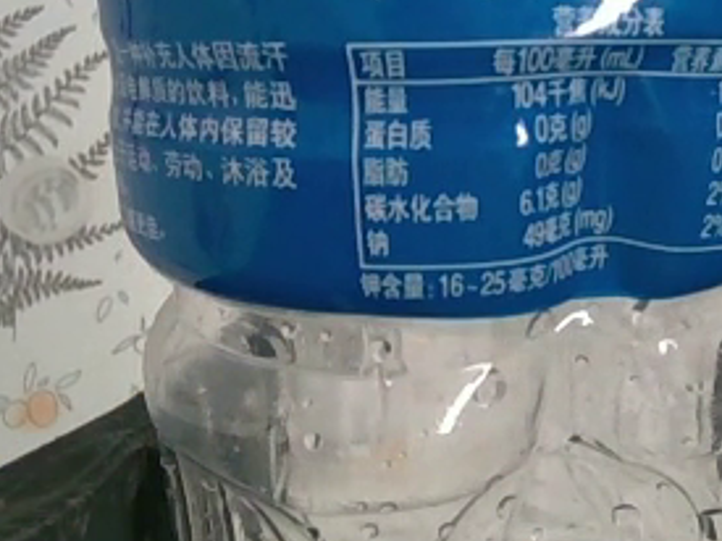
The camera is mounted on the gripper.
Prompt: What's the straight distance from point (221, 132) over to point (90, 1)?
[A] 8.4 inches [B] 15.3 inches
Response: B

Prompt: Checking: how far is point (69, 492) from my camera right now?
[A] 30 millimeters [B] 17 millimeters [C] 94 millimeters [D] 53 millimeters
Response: C

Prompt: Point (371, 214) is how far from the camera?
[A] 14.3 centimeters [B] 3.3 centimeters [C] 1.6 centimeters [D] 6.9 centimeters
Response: D

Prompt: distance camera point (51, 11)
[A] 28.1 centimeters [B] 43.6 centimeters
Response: B

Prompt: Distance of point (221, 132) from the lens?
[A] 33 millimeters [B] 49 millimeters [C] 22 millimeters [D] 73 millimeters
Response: D

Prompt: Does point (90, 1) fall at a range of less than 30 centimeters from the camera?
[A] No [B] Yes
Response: A

